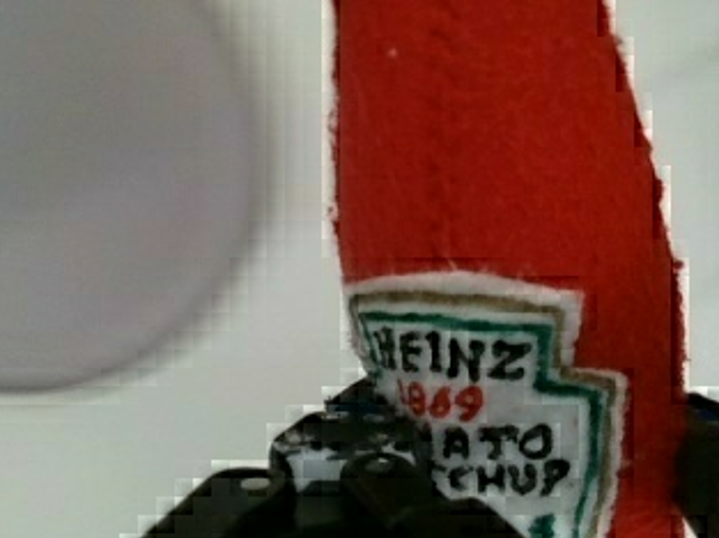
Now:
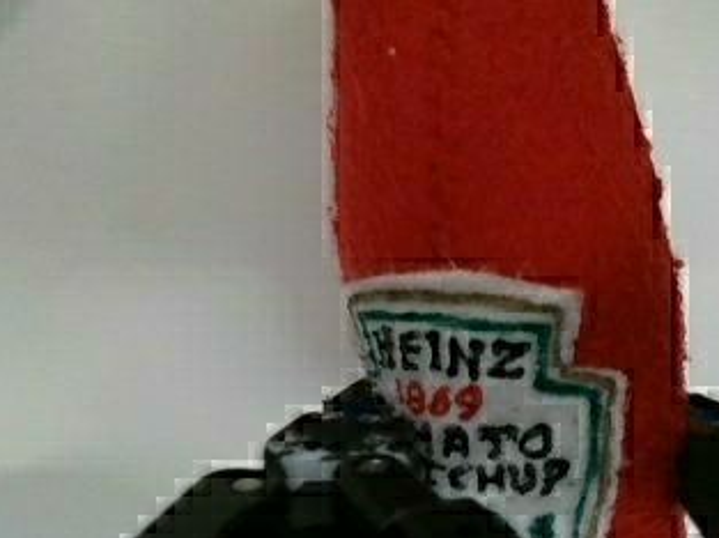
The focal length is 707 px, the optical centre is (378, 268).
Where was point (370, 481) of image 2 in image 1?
on the gripper
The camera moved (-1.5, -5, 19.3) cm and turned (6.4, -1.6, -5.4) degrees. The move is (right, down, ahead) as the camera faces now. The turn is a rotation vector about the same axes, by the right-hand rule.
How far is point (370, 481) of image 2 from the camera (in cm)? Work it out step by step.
Match in image 1: it moves with the camera, so can't triangulate
Depth by eye ≈ 10.5 cm
